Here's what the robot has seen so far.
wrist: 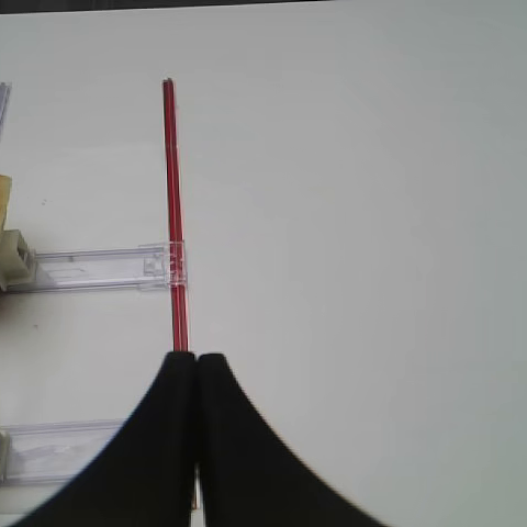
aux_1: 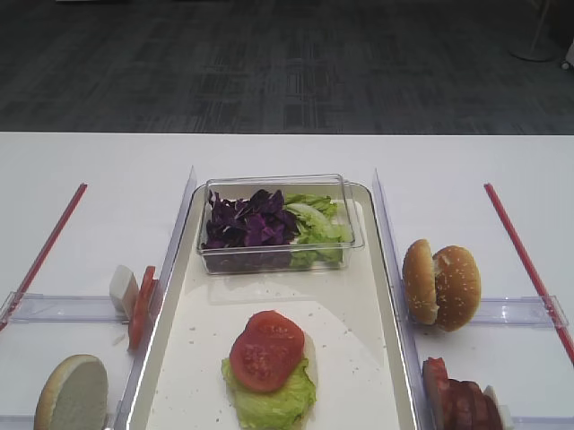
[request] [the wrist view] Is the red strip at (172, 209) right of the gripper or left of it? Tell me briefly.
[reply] My answer: left.
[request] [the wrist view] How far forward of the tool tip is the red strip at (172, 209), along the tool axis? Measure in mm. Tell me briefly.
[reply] Estimated 269 mm.
